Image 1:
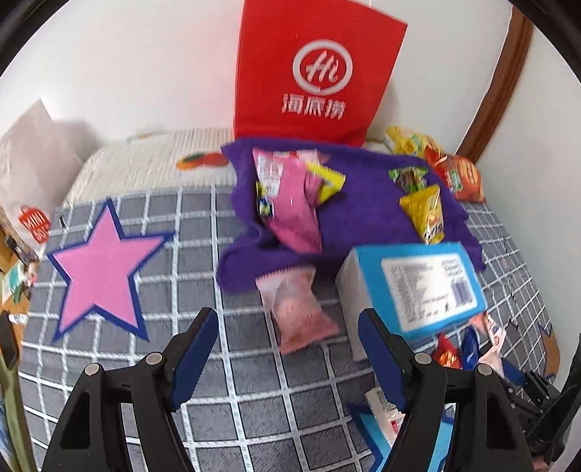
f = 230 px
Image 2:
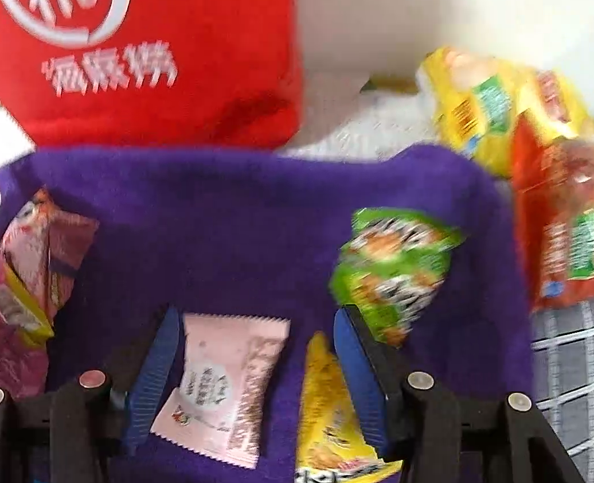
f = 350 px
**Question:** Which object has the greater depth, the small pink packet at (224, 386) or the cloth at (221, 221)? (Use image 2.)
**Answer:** cloth

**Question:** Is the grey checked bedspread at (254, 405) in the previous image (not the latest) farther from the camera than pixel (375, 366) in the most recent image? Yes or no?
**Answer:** yes

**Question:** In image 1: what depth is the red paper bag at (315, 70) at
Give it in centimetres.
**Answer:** 26.0

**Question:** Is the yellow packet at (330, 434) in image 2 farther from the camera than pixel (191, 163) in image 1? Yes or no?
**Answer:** no

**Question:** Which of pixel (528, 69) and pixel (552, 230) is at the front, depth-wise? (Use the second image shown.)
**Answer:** pixel (552, 230)

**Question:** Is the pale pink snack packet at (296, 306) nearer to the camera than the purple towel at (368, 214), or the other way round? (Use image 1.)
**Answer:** pale pink snack packet

